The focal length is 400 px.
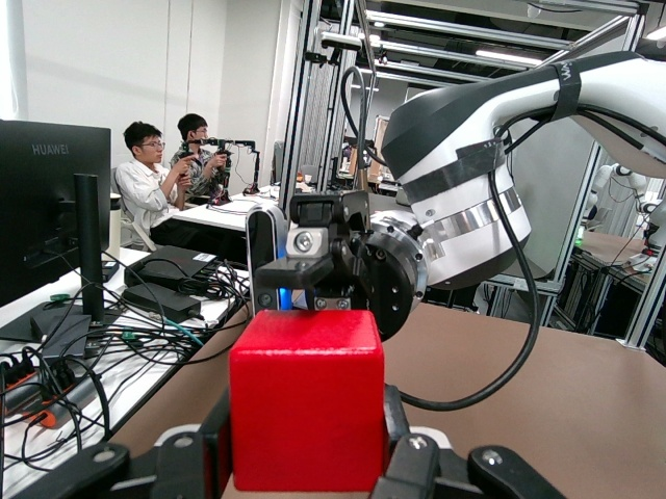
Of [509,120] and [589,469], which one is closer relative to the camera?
[509,120]

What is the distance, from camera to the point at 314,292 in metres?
0.245

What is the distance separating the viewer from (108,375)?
2.381 feet

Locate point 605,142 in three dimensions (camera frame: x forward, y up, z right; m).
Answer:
(0.382, 0.106, 0.257)

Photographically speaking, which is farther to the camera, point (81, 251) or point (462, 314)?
point (462, 314)

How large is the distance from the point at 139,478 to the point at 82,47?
330.3cm

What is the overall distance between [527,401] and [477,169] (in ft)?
2.357

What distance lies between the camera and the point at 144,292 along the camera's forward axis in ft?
3.285

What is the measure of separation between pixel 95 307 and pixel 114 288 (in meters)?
0.264

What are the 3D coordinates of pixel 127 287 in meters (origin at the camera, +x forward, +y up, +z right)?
(1.098, -0.092, -0.572)

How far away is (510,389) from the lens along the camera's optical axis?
90.8 centimetres

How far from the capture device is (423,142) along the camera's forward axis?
1.150ft

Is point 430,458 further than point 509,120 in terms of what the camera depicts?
No

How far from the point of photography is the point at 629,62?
338 mm

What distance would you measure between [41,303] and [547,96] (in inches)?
42.70

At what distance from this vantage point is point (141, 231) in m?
2.310

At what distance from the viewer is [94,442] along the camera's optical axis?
57.8cm

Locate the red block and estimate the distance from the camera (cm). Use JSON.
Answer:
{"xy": [307, 400], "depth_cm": 12.5}
